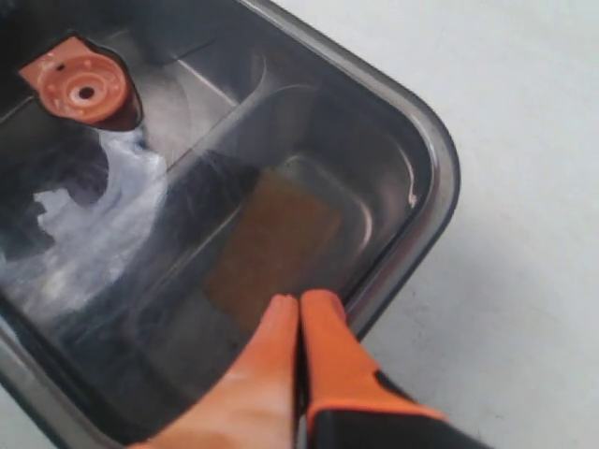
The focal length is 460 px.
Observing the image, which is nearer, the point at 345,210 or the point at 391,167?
the point at 391,167

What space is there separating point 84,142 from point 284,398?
0.20m

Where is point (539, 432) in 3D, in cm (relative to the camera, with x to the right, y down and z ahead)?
(10.2, 9.7, 19.8)

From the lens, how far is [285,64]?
190 millimetres

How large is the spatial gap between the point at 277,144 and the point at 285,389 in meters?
0.16

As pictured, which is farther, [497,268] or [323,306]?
[497,268]

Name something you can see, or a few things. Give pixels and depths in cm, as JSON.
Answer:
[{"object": "lid", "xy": [280, 168], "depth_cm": 22.8}, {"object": "cheese", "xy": [271, 243], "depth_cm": 21.5}]

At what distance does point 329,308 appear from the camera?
0.350 ft

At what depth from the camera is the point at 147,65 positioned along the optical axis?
248mm

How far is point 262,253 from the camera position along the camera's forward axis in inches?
8.38

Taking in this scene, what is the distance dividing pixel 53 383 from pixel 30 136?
0.14 meters

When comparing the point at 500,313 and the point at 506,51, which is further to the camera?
the point at 506,51

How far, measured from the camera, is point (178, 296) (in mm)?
207

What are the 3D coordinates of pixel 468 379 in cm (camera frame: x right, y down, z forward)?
(7.4, 7.6, 20.3)

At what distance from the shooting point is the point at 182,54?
24.6 centimetres

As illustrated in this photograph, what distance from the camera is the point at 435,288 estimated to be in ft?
0.71

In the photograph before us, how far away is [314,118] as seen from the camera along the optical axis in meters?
0.20

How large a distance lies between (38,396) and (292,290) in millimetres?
103
